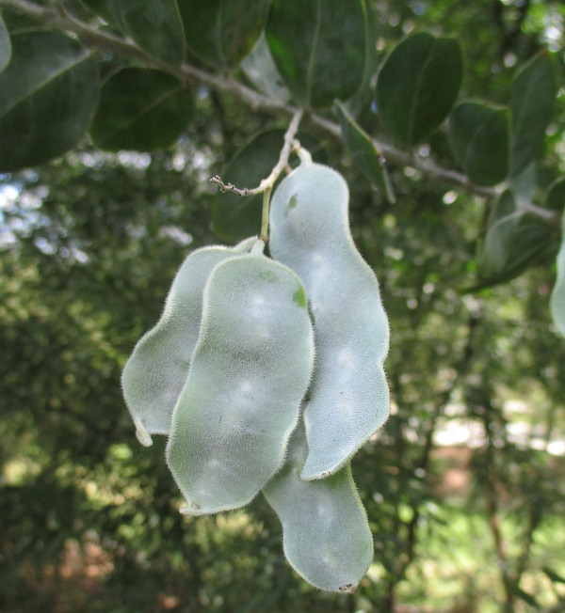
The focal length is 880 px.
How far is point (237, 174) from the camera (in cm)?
30.2
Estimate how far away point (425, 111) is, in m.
0.296
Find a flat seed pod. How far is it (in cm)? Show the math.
Pixel: (334, 315)
Endpoints: (306, 160), (346, 462)
Span in the image = sqrt((346 - 306)**2 + (462 - 160)**2) = 305 px
Actual span ~ 7.4 cm
Depth = focal length * actual span / span in the image = 880 * 7.4 / 305 = 21.4 cm
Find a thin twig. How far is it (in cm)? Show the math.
Pixel: (274, 171)
Endpoints: (237, 194), (301, 117)
Span in the image = sqrt((301 - 237)**2 + (194 - 117)**2) = 100 px
Actual span ~ 2.6 cm
Depth = focal length * actual span / span in the image = 880 * 2.6 / 100 = 22.9 cm
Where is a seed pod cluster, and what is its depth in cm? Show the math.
Pixel: (273, 379)
Endpoints: (281, 183), (311, 582)
Span in the image = sqrt((311 - 281)**2 + (582 - 183)**2) = 400 px
Actual span ~ 9.4 cm
Depth = focal length * actual span / span in the image = 880 * 9.4 / 400 = 20.7 cm
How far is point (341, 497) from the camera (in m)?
0.202
